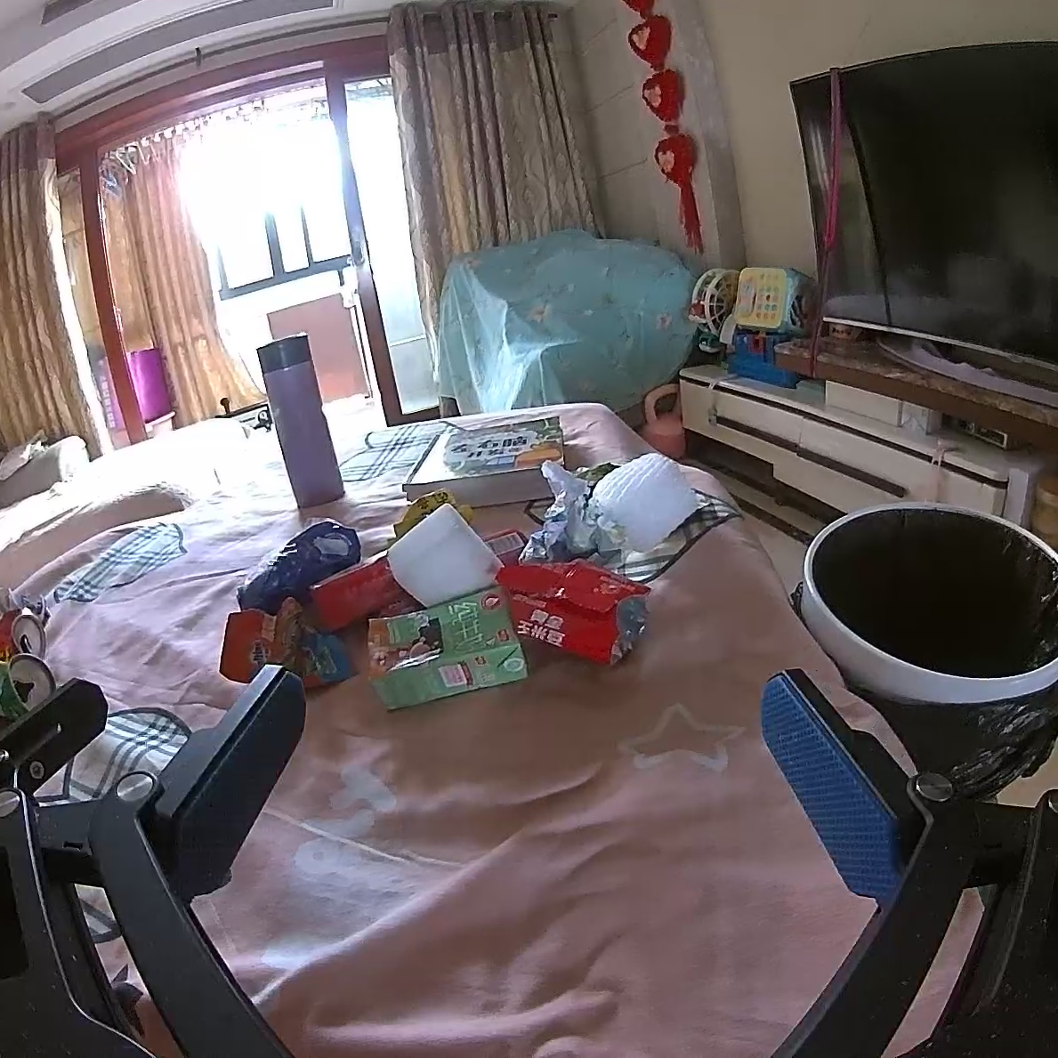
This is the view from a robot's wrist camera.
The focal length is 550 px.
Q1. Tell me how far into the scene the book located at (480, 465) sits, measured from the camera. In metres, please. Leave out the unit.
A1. 0.545

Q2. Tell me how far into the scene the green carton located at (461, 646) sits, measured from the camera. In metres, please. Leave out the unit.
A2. 0.290

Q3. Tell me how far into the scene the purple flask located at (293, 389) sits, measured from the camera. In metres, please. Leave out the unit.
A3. 0.560

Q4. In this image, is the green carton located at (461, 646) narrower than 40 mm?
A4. No.

